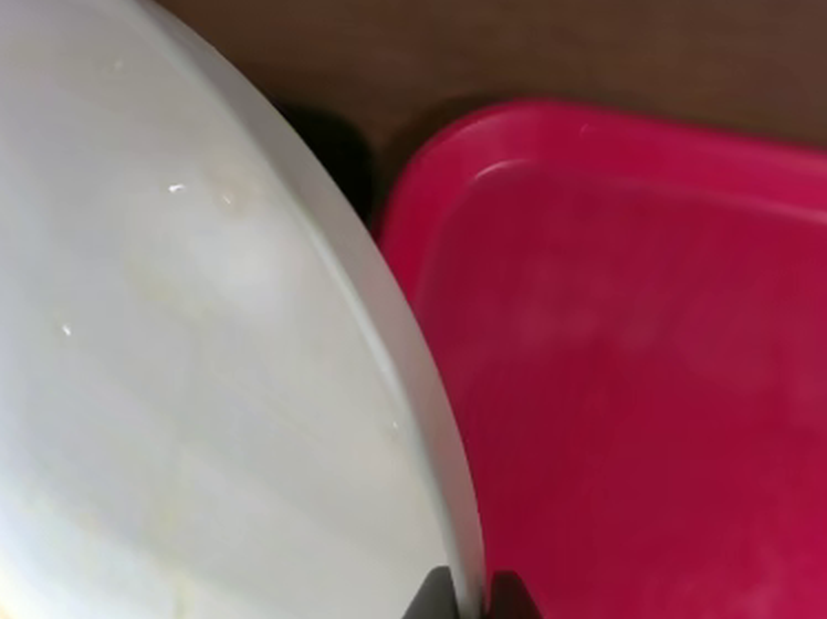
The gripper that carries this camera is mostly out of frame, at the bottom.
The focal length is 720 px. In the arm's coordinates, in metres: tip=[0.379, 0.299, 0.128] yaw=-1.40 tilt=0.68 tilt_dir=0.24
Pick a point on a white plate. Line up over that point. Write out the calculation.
White plate: pixel (120, 491)
Spot straight below the gripper: (494, 559)
Offset right in the picture ≈ -0.069 m
Offset up in the picture ≈ 0.016 m
Picture right, in the arm's axes = (cos(yaw), sin(yaw)) = (cos(-1.40), sin(-1.40)) = (0.170, -0.985)
Picture up, in the arm's axes = (-sin(yaw), cos(yaw)) = (0.985, 0.170)
Move = offset right × picture right + offset up × picture up = -0.069 × (0.170, -0.985) + 0.016 × (0.985, 0.170) = (0.004, 0.071) m
New position = tip + move = (0.379, 0.299) + (0.004, 0.071) = (0.383, 0.370) m
Distance to move = √(0.004² + 0.071²) = 0.071 m
Lined up already (within 0.02 m)? 0.071 ≥ 0.02, so no
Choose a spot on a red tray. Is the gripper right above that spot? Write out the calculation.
Red tray: pixel (814, 363)
Spot straight below the gripper: (494, 559)
Offset right in the picture ≈ 0.103 m
Offset up in the picture ≈ 0.062 m
Picture right, in the arm's axes = (cos(yaw), sin(yaw)) = (cos(-1.40), sin(-1.40)) = (0.170, -0.985)
Picture up, in the arm's axes = (-sin(yaw), cos(yaw)) = (0.985, 0.170)
Move = offset right × picture right + offset up × picture up = 0.103 × (0.170, -0.985) + 0.062 × (0.985, 0.170) = (0.079, -0.091) m
New position = tip + move = (0.379, 0.299) + (0.079, -0.091) = (0.458, 0.208) m
Distance to move = √(0.079² + (-0.091)²) = 0.121 m
Lined up (within 0.02 m)? 0.121 ≥ 0.02, so no
